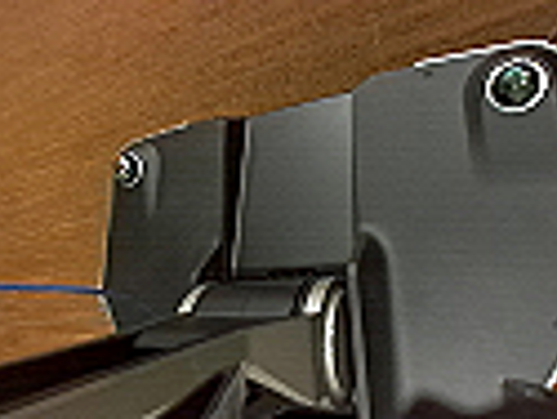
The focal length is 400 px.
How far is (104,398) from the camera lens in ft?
0.588

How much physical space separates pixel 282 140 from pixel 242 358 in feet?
1.109

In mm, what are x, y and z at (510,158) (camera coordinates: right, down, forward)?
(225, -50, 375)

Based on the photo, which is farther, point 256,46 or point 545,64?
point 256,46

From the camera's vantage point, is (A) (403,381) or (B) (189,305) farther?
(B) (189,305)

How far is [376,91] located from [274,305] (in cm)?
26.6

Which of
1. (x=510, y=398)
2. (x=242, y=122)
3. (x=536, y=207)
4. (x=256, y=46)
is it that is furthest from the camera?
(x=256, y=46)

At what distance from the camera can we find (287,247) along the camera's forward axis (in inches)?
20.15

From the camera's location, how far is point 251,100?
84.1 centimetres

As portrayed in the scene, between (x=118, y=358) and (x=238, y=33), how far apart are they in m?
0.757

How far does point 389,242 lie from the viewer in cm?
41.4

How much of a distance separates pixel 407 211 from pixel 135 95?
2.720 feet

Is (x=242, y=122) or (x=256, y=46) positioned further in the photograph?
(x=256, y=46)

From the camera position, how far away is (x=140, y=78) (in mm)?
1020

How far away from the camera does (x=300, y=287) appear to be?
14.83 inches

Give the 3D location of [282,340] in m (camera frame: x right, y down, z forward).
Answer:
(0.004, 0.100, 0.308)

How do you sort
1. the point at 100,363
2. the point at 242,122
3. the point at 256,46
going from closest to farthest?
the point at 100,363, the point at 242,122, the point at 256,46

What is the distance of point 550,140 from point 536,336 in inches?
7.16

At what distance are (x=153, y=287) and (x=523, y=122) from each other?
50.1 cm

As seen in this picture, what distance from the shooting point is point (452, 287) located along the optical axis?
0.382 meters

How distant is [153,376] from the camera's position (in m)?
0.201

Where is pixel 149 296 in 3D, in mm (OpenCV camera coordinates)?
(-180, 123, 584)

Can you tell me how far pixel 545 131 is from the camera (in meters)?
0.361
